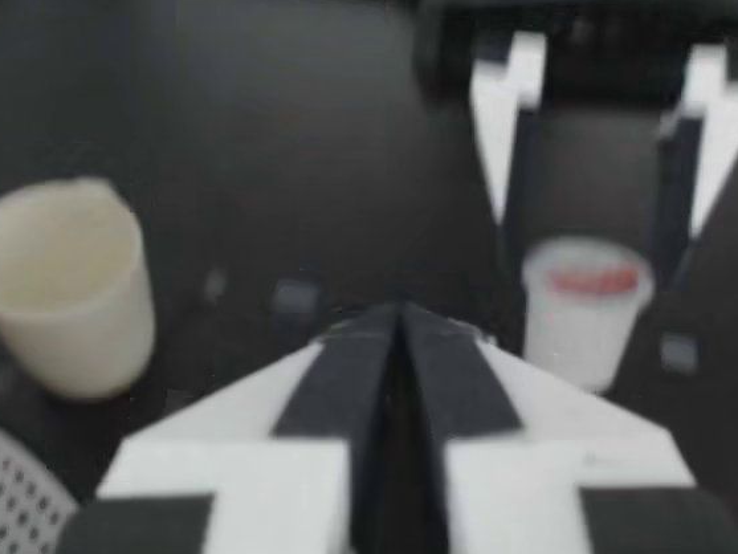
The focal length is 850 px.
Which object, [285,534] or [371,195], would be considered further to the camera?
[371,195]

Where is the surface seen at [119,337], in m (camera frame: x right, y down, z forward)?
(-0.109, 0.026, 0.376)

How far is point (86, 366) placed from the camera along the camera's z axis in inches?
14.90

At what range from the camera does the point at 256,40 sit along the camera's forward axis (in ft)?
1.877

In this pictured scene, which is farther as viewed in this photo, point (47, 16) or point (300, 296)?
point (47, 16)

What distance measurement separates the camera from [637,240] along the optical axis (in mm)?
480

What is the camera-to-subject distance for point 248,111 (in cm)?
53.0

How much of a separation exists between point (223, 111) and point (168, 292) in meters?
0.137

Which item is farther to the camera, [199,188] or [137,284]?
[199,188]

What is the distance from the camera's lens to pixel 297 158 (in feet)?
1.668

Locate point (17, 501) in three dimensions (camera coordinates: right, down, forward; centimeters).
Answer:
(-14.8, 9.5, 36.5)

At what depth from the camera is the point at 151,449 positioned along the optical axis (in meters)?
0.067

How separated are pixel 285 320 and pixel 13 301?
0.127 m

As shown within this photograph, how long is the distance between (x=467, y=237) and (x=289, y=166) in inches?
4.50

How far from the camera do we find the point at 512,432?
0.069m

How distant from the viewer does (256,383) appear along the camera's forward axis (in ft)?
0.274

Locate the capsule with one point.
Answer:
(582, 306)

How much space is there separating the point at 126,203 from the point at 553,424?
0.444 metres
